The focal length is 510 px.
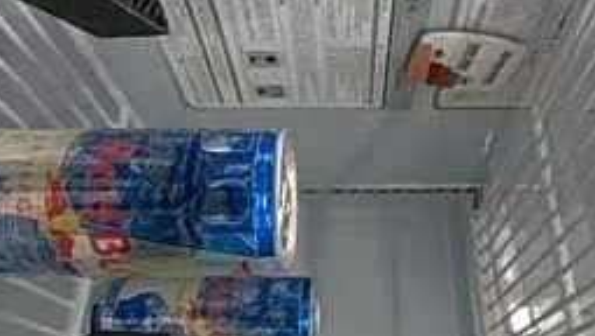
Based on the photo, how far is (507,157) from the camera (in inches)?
15.06

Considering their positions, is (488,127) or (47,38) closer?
(47,38)

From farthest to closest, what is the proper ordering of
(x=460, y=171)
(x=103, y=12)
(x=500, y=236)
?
(x=460, y=171) → (x=500, y=236) → (x=103, y=12)

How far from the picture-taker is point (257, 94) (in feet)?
1.193

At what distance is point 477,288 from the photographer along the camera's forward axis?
0.452m

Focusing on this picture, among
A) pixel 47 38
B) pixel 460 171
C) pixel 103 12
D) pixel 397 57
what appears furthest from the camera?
pixel 460 171

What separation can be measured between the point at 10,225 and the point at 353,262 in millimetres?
357

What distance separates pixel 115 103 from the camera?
1.152 ft

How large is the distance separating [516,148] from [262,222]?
0.267 meters

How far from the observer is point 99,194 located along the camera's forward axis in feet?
0.543

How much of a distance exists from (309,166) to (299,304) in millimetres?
174

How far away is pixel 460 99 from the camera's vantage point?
0.348 m

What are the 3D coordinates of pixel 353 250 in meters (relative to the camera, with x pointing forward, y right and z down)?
(0.492, 0.056, 0.081)

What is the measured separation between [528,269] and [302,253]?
0.225 metres

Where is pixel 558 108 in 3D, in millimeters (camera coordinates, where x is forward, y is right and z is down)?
(287, 156, -36)

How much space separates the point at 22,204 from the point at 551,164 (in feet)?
0.912

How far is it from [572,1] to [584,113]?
0.227 feet

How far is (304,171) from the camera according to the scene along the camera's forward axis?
461 millimetres

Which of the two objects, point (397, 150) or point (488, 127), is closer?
point (488, 127)

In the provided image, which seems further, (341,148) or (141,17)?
(341,148)

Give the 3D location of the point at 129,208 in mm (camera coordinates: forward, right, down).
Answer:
(164, -52, 13)

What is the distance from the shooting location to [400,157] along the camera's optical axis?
1.408 feet

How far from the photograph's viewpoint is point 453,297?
0.461 metres
